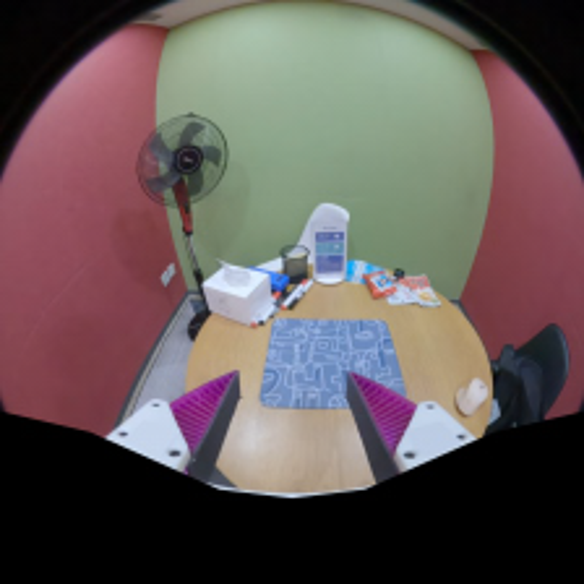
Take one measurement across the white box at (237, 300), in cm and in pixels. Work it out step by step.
Actual span ≈ 13.1 cm
Endpoints: (233, 319), (244, 270)
Span in pixels = √((244 - 233)² + (319 - 270)²) = 50 px
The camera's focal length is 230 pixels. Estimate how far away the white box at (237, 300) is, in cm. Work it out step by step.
Distance = focal length · actual span / span in pixels = 230 · 13.1 / 50 = 60.3 cm
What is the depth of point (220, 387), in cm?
12.7
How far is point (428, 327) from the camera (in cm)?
55.4
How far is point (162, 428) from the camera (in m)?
0.07
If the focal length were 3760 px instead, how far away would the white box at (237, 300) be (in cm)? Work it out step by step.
Distance = focal length · actual span / span in pixels = 3760 · 13.1 / 50 = 985.1 cm
